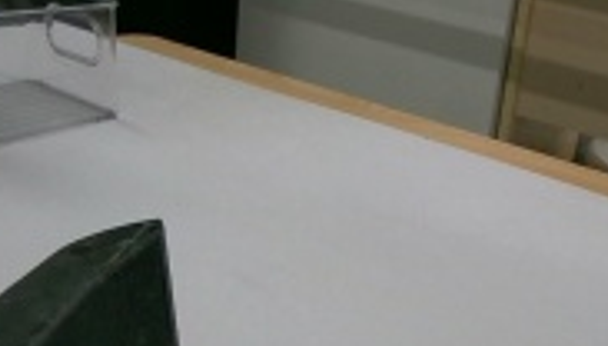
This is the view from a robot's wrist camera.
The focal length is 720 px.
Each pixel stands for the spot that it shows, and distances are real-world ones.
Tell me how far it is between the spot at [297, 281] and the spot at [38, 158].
0.188 metres.
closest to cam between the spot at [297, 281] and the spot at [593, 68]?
The spot at [297, 281].
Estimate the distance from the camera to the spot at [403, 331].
0.287 metres.
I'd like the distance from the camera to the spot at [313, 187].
0.412 metres.
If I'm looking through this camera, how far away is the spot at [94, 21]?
0.461 metres.
